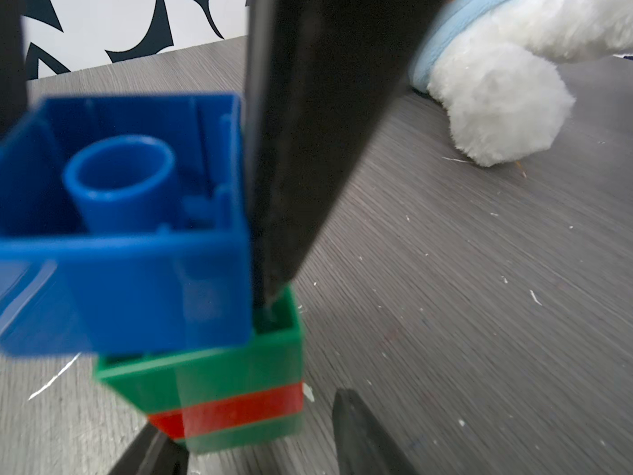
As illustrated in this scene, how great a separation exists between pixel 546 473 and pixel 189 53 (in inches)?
21.80

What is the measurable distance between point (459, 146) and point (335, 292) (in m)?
0.163

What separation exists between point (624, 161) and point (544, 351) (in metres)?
0.199

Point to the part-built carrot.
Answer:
(240, 394)

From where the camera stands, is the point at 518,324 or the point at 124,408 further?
the point at 518,324

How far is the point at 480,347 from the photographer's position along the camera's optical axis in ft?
0.515

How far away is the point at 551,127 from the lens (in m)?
0.222

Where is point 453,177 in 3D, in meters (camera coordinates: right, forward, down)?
(0.100, 0.247, -0.043)

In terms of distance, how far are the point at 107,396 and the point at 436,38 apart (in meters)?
0.360

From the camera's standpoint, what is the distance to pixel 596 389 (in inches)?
5.88

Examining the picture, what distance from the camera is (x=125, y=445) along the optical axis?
11.3 centimetres

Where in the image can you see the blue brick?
[114,259]

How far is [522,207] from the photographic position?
0.228 m

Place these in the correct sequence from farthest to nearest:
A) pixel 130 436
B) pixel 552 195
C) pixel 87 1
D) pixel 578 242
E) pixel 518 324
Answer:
1. pixel 87 1
2. pixel 552 195
3. pixel 578 242
4. pixel 518 324
5. pixel 130 436

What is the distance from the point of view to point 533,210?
0.226 m

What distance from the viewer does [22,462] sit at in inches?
4.12

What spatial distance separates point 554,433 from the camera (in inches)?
5.35

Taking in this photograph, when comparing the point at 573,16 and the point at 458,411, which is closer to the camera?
the point at 458,411

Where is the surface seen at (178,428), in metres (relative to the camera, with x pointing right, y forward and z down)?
(-0.034, 0.069, 0.043)
